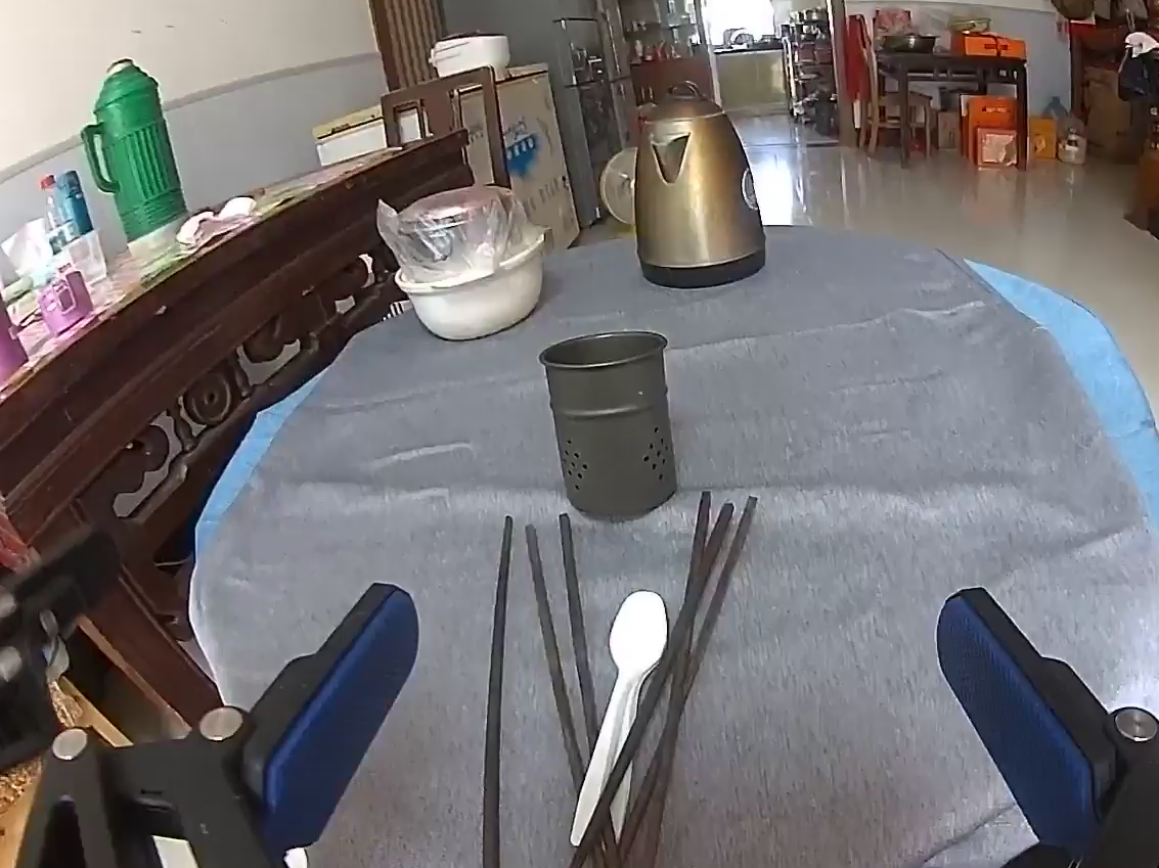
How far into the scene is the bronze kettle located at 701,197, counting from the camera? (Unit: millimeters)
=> 672 mm.
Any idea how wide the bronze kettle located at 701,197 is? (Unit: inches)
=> 5.4 in.
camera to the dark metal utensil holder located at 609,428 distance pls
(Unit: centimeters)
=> 38.7 cm.
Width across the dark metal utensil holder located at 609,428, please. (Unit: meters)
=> 0.074 m.
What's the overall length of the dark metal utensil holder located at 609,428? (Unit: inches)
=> 4.8 in.
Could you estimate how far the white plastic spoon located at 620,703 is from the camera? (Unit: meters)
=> 0.285 m.
